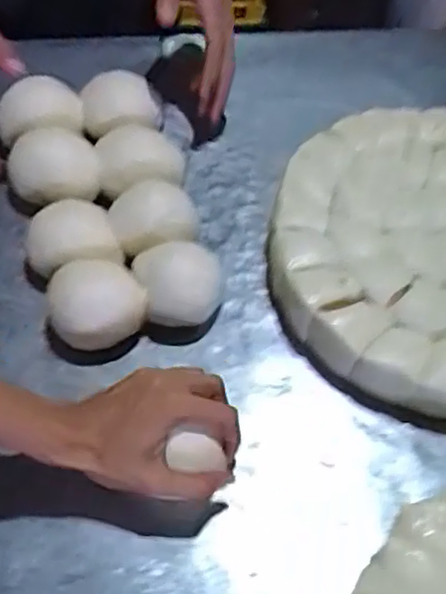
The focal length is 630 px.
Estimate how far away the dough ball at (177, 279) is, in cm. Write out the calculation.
Endpoints: (133, 275), (223, 275)
Physical span ≈ 7.8 cm
Span in the image = 223 - 133 = 90 px
Distance = focal length · physical span / span in the image = 630 · 7.8 / 90 = 54.6 cm
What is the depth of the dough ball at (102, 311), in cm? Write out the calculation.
Endpoints: (46, 306), (146, 306)
Physical span ≈ 8.6 cm
Span in the image = 146 - 46 = 100 px
Distance = focal length · physical span / span in the image = 630 · 8.6 / 100 = 54.2 cm
